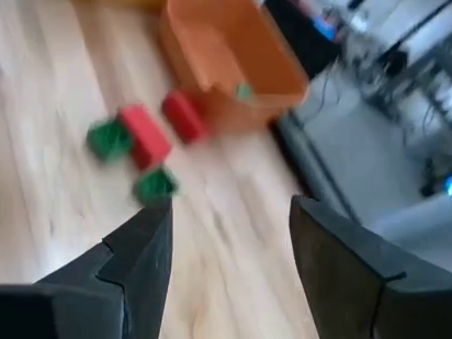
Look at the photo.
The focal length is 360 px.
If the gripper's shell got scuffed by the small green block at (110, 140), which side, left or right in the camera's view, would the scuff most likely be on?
left
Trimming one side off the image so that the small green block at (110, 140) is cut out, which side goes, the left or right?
left
